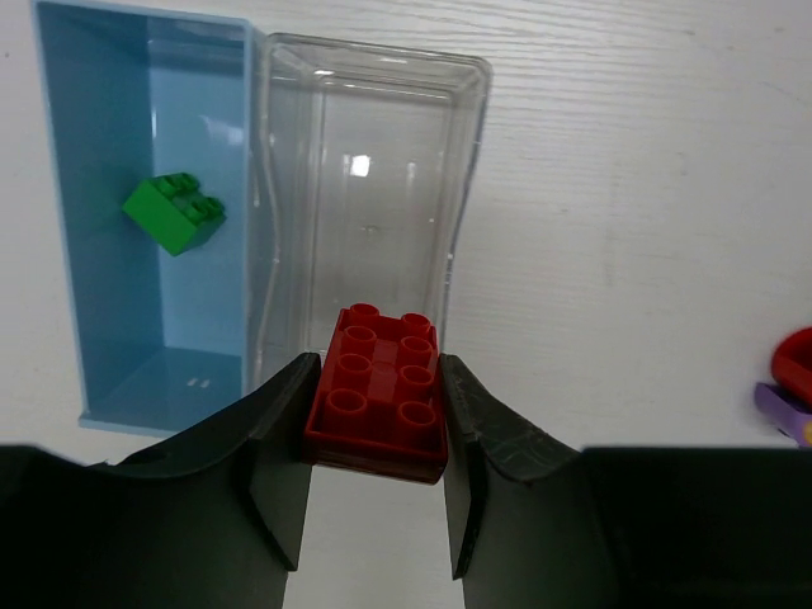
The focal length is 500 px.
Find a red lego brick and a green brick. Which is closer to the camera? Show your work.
Red lego brick: pixel (376, 421), depth: about 11.8 cm
Green brick: pixel (168, 206), depth: about 22.1 cm
Comparison: 11.8 < 22.1
Answer: red lego brick
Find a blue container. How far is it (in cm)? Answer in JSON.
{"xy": [147, 88], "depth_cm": 23.3}
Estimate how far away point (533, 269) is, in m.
0.260
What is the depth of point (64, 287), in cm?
27.6
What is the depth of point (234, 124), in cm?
23.9
